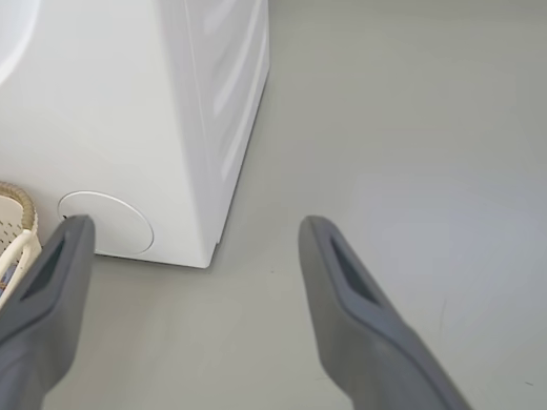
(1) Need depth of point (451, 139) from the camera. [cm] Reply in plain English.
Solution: Around 73.3 centimeters.
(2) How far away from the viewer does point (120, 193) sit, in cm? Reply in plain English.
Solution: About 48.9 centimeters from the camera.
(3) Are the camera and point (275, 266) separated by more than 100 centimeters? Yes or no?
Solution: No
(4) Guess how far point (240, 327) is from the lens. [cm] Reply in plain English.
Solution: Looks like 54.3 centimeters.
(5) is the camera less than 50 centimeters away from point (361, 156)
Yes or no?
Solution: No
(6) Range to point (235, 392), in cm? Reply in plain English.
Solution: Roughly 49.7 centimeters from the viewpoint.
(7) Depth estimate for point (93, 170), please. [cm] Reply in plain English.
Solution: Approximately 46.8 centimeters.
